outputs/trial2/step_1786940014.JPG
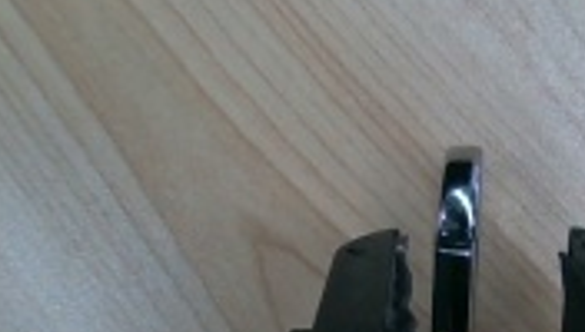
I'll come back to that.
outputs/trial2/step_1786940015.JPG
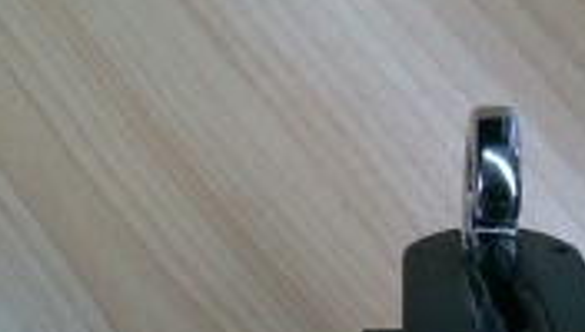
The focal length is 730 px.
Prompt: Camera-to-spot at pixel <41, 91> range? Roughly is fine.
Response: about 21 cm

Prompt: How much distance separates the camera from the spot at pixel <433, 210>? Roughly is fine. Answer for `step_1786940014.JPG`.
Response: about 12 cm

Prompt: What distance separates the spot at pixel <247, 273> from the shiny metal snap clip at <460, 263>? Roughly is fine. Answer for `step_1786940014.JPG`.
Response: about 4 cm

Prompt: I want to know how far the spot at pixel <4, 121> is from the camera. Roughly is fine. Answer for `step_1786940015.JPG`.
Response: about 21 cm

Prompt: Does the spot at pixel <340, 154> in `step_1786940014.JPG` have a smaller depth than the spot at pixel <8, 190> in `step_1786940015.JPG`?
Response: yes

